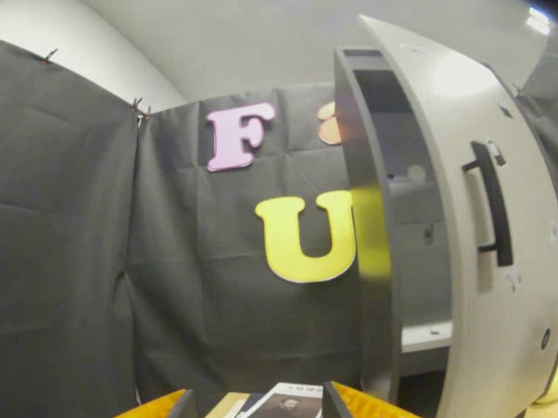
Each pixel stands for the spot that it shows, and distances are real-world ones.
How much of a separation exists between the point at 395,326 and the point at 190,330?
2.475 feet

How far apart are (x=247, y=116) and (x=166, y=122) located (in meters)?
0.384

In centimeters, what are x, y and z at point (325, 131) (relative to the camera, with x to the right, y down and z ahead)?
(18.5, -34.8, 105.8)

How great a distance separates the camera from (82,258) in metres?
0.714

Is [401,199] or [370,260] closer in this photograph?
[370,260]

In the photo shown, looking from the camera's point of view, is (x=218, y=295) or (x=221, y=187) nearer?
(x=218, y=295)

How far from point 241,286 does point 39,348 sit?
2.245ft

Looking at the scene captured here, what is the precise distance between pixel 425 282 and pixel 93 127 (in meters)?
1.254

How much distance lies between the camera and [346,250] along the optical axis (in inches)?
33.93

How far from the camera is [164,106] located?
214.6 centimetres

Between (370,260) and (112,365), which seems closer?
(370,260)

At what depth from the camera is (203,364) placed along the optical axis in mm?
831

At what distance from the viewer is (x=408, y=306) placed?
0.609m

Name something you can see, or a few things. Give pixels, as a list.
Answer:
- grey cabinet (368, 225)

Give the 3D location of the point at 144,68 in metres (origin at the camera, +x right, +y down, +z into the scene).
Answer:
(-1.047, -1.383, 1.857)

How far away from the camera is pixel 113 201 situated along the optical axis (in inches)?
36.11

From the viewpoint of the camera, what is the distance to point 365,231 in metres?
0.572

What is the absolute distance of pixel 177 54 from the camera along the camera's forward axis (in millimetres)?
1994
